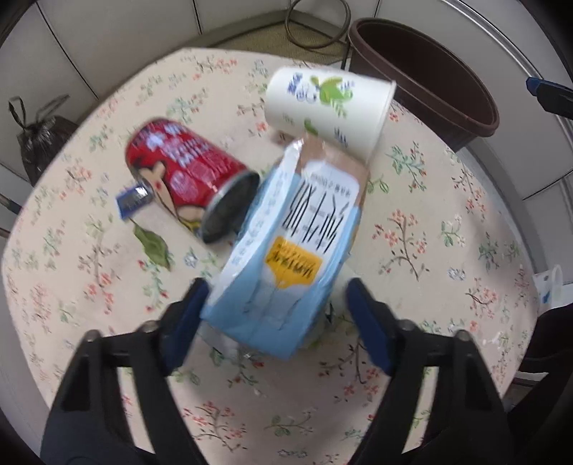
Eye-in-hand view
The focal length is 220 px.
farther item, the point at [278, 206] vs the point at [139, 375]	the point at [278, 206]
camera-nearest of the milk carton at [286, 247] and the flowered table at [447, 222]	the milk carton
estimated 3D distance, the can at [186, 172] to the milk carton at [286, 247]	6.3 cm
